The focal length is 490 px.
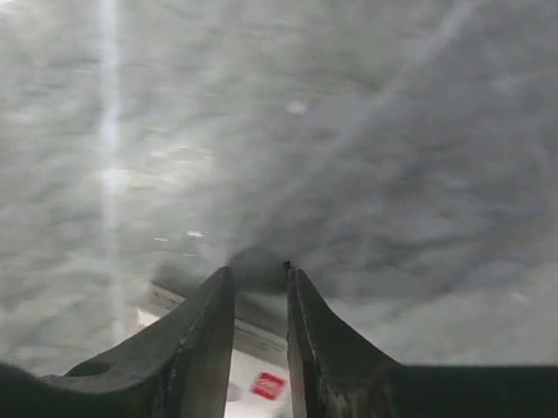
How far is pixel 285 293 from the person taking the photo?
152mm

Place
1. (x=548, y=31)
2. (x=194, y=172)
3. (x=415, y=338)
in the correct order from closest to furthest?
(x=548, y=31) < (x=194, y=172) < (x=415, y=338)

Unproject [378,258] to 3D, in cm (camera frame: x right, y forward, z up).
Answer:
(2.9, 14.5, -1.5)

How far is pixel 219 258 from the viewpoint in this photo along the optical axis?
0.148 metres

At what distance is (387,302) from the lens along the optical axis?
0.152 m

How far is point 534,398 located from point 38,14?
13.0 centimetres

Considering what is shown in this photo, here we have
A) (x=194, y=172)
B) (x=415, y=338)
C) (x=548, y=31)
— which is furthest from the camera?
(x=415, y=338)

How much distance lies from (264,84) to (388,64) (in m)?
0.031

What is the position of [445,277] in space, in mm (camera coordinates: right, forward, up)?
(50, 147, -21)

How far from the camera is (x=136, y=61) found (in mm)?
123

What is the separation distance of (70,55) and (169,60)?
0.082 ft

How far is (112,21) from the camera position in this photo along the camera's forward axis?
4.67 inches

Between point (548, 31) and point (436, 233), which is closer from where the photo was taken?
point (548, 31)

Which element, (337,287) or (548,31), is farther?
(337,287)

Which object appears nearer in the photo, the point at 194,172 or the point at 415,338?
the point at 194,172

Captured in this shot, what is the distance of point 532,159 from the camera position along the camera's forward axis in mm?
129

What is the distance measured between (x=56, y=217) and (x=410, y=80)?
10.6 cm

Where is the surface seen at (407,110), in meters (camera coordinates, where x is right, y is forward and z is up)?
(0.032, 0.125, 0.025)

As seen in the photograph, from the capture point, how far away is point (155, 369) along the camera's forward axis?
0.073 m

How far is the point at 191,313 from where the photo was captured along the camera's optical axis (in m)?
0.104

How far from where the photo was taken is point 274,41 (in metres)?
0.119

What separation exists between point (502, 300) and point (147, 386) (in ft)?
0.400

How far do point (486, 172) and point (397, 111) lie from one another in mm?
30
